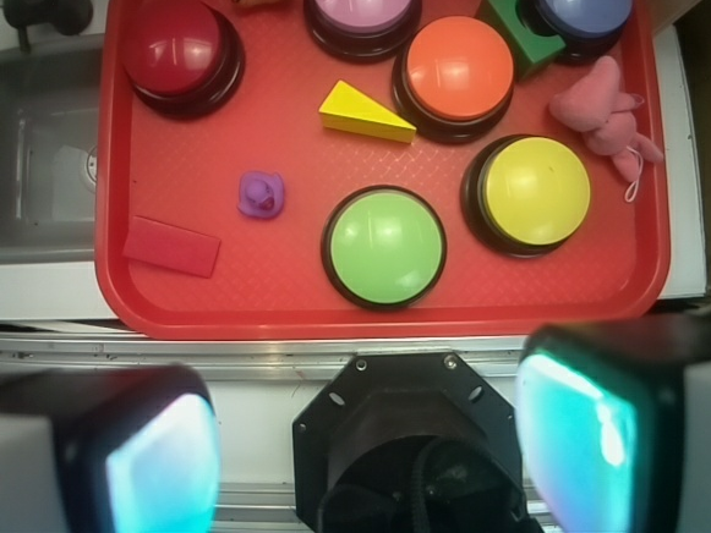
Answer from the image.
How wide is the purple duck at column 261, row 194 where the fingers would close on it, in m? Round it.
0.03m

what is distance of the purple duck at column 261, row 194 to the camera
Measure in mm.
264mm

